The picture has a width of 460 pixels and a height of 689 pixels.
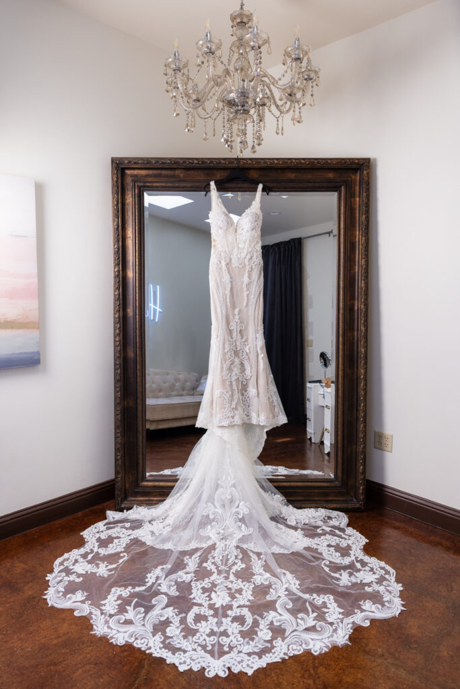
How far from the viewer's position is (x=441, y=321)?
95.3 inches

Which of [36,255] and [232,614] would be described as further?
[36,255]

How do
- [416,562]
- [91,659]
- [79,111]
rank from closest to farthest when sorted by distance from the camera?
1. [91,659]
2. [416,562]
3. [79,111]

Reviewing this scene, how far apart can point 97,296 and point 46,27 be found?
1.47m

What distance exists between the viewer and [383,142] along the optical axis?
263 centimetres

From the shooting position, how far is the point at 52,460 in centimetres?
254

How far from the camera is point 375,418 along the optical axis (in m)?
2.74

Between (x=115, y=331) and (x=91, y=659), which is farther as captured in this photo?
(x=115, y=331)

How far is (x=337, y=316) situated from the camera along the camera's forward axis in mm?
2650

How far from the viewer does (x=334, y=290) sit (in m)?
2.66

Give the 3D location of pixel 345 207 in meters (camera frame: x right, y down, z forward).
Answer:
(0.68, -0.81, 2.62)

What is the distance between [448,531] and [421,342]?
3.37 feet

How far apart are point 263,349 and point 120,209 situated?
1158 millimetres

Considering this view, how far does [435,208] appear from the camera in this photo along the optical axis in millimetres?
2428

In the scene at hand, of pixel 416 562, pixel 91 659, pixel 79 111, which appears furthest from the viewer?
pixel 79 111

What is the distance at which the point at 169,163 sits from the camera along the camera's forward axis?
8.44 feet

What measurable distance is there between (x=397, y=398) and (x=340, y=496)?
0.68 metres

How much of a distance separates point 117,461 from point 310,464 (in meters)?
1.15

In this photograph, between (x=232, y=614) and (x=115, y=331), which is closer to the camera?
(x=232, y=614)

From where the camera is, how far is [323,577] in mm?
1913

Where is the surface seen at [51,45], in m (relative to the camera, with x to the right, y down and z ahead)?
(-0.98, -1.64, 2.44)

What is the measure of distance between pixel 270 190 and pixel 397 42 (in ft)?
3.62

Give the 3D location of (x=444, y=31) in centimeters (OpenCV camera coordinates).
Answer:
(113, -166, 236)
